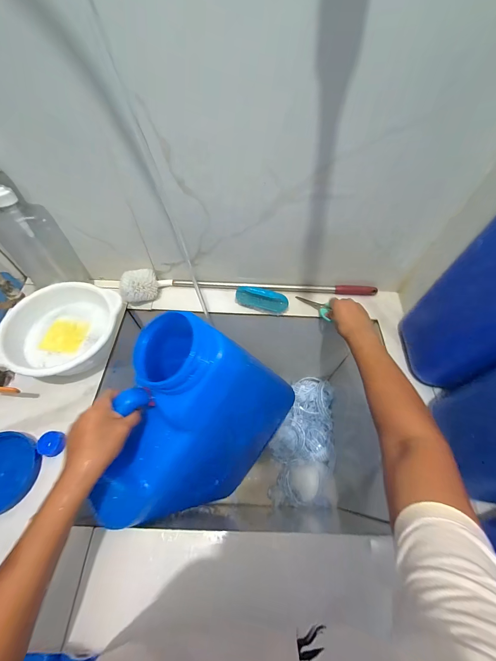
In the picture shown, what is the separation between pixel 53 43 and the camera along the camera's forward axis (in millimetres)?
363

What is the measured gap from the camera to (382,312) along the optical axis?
62.9 cm

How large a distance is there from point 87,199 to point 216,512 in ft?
2.746

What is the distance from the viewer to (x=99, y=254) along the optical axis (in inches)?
24.68

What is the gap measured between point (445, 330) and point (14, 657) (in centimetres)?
67.2

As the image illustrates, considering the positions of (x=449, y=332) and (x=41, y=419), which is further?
(x=41, y=419)

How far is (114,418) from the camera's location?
35.6cm

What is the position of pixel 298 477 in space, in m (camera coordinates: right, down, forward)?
(0.154, 0.449, 0.814)

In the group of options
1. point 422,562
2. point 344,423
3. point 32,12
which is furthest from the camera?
point 344,423

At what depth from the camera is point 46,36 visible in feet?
1.170

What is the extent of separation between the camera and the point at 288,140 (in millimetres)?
400

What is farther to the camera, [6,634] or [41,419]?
[41,419]

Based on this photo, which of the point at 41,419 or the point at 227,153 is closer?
the point at 227,153

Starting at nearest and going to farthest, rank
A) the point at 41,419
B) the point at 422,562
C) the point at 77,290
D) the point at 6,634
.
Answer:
the point at 422,562, the point at 6,634, the point at 41,419, the point at 77,290

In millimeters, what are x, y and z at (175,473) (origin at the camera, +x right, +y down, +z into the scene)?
(-115, 224, 418)

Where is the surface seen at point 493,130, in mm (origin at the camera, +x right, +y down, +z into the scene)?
(337, -275, 366)

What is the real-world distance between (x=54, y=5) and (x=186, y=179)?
0.236 m

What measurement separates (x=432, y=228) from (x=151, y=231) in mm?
549

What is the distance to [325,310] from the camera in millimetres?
592

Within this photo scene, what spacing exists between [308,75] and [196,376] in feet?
1.373

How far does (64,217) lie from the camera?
543 millimetres

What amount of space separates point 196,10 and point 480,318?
0.550 m

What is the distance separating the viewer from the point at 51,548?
0.923 ft
